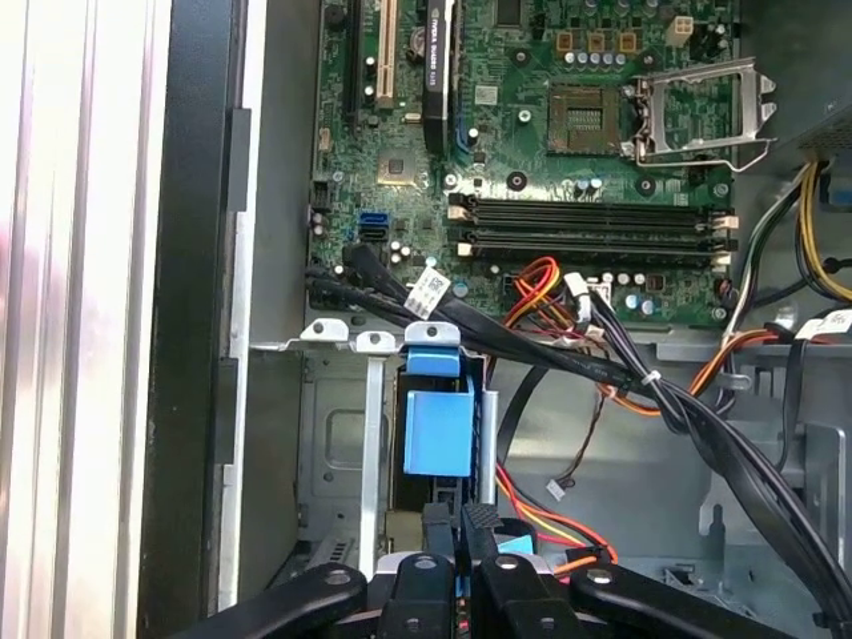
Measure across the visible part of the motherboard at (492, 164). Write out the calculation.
True size ≈ 23.4 cm
Edges: (314, 164), (728, 164)
Apparent size = 728 - 314 = 414 px
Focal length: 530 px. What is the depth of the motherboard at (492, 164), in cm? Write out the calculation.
Depth = focal length × true size / apparent size = 530 × 23.4 / 414 = 30.0 cm
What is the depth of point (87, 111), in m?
0.34
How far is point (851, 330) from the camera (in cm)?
21.3
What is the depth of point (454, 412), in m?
0.17
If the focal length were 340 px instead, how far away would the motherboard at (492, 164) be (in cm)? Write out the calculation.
Depth = focal length × true size / apparent size = 340 × 23.4 / 414 = 19.2 cm
